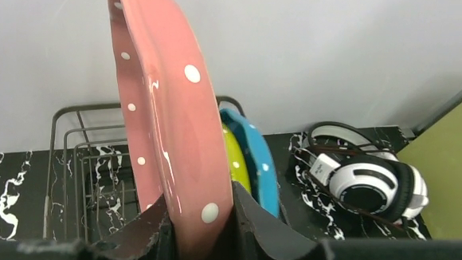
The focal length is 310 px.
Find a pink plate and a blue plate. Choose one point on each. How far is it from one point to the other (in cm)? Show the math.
Pink plate: pixel (167, 128), depth: about 10.2 cm
Blue plate: pixel (259, 164), depth: about 30.2 cm
Offset across the image: about 6.5 cm
Depth offset = 30.2 - 10.2 = 20.0 cm
Distance = sqrt(offset across the image^2 + depth offset^2) = sqrt(6.5^2 + 20.0^2) = 21.0 cm
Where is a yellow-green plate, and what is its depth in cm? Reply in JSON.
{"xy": [235, 160], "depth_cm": 30.2}
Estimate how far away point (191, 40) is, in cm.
11.6
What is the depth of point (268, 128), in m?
0.56
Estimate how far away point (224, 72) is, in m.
0.41
